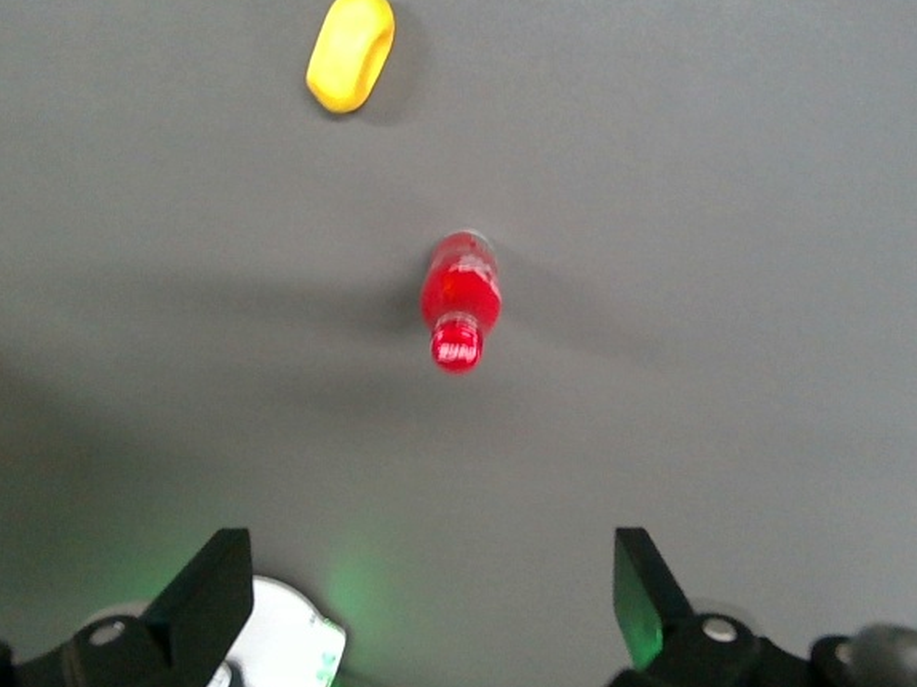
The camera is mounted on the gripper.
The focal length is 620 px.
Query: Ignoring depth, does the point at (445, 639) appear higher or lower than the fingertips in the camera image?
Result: Lower.
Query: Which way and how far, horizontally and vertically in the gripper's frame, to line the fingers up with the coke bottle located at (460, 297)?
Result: Right by 0.6 cm, then up by 4.4 cm.
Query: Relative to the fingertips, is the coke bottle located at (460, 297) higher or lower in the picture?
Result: Higher.
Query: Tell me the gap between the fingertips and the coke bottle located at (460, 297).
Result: Approximately 21.9 cm.
